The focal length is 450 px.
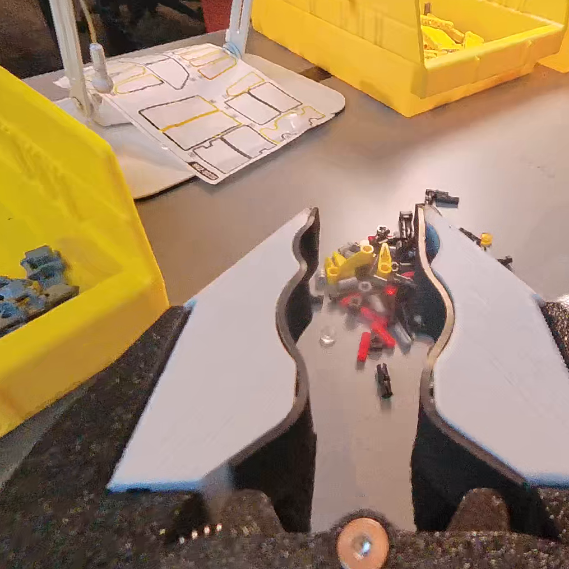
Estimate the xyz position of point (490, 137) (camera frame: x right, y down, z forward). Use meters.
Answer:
(0.177, -0.127, 0.349)

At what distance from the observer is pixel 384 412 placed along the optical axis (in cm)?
19.9

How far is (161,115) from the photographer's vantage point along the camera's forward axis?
0.356 metres

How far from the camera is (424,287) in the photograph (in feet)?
0.747

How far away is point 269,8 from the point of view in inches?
18.77

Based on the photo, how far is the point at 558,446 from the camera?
0.202 feet

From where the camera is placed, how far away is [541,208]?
28.3 cm

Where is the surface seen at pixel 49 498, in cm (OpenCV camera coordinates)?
(-3.0, 2.8, 7.0)

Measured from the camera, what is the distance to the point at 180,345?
9.2cm

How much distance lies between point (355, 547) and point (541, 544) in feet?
0.071

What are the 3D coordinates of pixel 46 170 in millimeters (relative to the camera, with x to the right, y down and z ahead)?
(-99, -52, 221)

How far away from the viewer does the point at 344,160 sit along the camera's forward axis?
0.337 m

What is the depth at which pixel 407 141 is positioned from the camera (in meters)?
0.352
